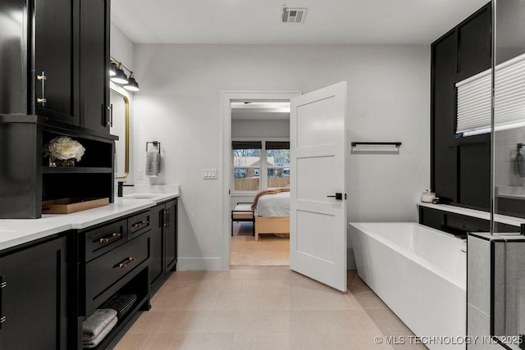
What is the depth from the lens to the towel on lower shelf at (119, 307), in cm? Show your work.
Edges: (101, 308), (137, 297)
Real span across the view ≈ 28.7 cm
Apparent span = √((137 − 101)² + (308 − 297)²) = 38 px
Focal length ≈ 300 px
Depth = focal length × real span / apparent span = 300 × 28.7 / 38 = 226.6 cm
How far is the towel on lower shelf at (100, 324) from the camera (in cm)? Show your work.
Edges: (83, 340), (114, 310)
Real span across the view ≈ 27.1 cm
Apparent span = √((114 − 83)² + (340 − 310)²) = 43 px
Depth = focal length × real span / apparent span = 300 × 27.1 / 43 = 189.1 cm
